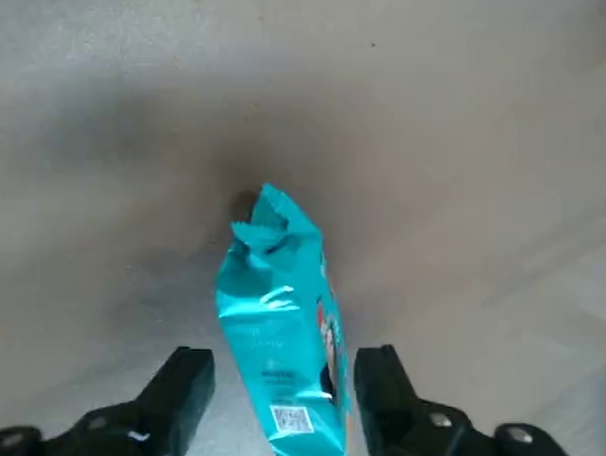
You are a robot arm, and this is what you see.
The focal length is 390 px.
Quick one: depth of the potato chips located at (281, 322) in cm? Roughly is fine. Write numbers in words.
Thirteen centimetres
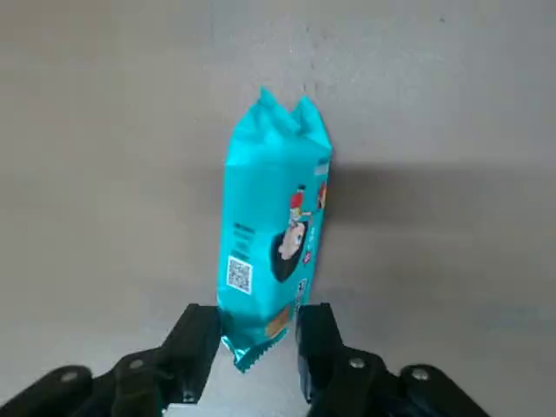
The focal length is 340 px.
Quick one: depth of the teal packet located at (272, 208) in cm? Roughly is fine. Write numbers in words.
Fourteen centimetres
